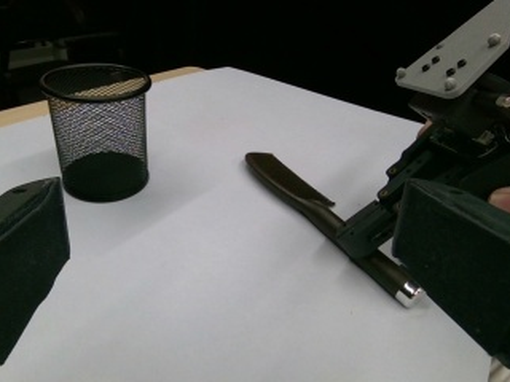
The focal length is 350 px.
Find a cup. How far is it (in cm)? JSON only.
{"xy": [93, 159], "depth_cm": 28.7}
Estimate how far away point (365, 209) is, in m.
0.258
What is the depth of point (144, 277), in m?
0.246
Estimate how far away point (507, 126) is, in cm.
20.3
